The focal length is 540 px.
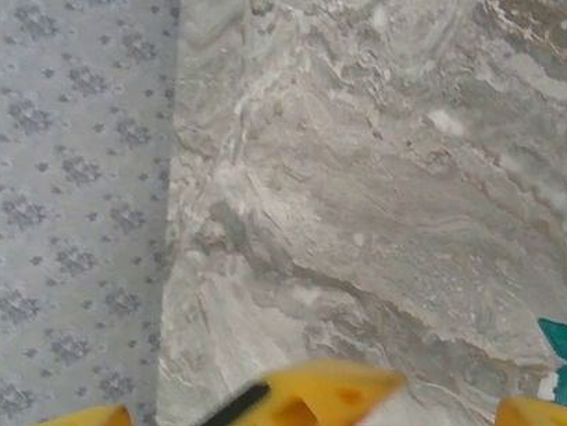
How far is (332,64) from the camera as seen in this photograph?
46.3 cm

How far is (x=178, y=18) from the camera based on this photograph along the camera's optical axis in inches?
30.89

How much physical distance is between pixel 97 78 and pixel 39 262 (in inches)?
9.73

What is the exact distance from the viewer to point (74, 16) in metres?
0.70

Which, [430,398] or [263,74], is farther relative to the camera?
[263,74]

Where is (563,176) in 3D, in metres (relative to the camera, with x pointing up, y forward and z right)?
(0.021, 0.296, 0.157)

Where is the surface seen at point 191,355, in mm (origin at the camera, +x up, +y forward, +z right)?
(-169, 643, -109)

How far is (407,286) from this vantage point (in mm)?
382

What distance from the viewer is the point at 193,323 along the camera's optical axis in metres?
0.64

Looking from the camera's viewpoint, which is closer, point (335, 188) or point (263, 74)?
point (335, 188)

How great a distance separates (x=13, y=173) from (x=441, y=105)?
1.731 feet

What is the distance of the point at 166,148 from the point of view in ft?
2.56

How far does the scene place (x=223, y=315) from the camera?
1.929 feet

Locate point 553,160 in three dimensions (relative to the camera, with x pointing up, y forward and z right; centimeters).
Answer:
(3.0, 30.1, 15.3)

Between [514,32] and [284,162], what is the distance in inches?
9.51

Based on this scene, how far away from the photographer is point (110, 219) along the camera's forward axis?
2.419 ft

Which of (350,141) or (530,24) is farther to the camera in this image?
(350,141)

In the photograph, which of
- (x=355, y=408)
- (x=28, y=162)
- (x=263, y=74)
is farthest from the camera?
(x=28, y=162)

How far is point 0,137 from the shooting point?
65.8 cm

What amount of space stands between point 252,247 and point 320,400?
409 mm

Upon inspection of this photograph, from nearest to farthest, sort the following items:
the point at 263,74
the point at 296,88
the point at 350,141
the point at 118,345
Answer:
the point at 350,141
the point at 296,88
the point at 263,74
the point at 118,345

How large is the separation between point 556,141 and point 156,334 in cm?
62.3

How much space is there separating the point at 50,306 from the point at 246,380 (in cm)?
30.4
